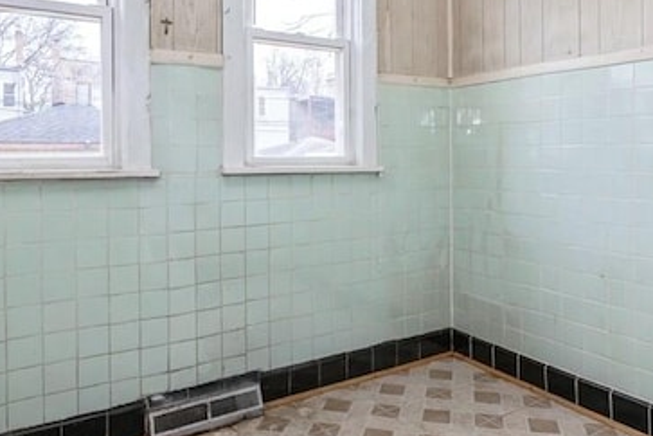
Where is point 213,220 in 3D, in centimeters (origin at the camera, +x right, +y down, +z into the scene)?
(-48, 0, 234)

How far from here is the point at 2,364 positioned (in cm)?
199

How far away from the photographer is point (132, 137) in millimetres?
2140

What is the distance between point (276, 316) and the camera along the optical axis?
8.28 ft

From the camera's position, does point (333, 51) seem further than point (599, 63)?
Yes

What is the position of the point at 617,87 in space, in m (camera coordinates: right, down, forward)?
(1.19, -0.53, 2.13)

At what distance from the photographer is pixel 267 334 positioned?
2509 millimetres

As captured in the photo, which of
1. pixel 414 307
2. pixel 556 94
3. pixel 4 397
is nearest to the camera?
pixel 4 397

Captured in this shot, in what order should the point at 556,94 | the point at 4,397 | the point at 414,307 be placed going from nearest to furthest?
the point at 4,397, the point at 556,94, the point at 414,307

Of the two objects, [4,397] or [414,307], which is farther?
[414,307]

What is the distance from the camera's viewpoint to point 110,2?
208cm

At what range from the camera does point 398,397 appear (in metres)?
2.55

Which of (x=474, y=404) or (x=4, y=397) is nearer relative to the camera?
(x=4, y=397)

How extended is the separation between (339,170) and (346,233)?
1.03ft

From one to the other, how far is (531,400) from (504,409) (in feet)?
0.56

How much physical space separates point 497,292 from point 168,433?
164cm

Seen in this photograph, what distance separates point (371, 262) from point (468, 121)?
3.00 ft

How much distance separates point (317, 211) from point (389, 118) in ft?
2.10

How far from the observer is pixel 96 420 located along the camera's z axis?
7.05 ft

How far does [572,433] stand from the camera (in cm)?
218

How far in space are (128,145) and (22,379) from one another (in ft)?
2.98

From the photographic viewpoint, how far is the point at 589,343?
2.34 meters

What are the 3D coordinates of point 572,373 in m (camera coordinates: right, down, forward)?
(1.09, 0.68, 2.41)
